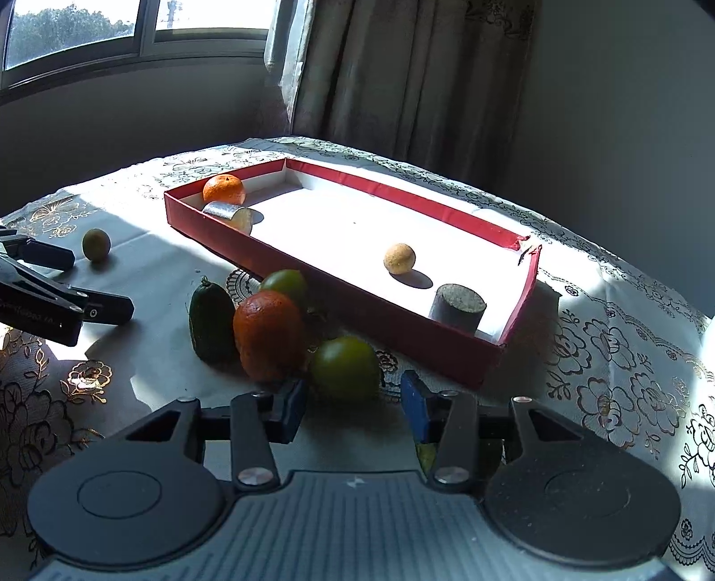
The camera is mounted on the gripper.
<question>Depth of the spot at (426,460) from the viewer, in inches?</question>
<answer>It's roughly 5.3 in from the lens.</answer>
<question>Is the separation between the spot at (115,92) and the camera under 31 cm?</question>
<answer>no</answer>
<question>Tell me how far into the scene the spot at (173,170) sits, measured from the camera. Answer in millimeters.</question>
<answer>The spot at (173,170) sits about 430 mm away.</answer>
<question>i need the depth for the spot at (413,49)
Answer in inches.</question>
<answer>Maybe 28.2 in.</answer>
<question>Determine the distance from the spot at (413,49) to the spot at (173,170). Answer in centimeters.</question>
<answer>approx 71.0 cm</answer>
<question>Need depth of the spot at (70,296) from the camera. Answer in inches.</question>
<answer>Looks like 5.1 in.</answer>
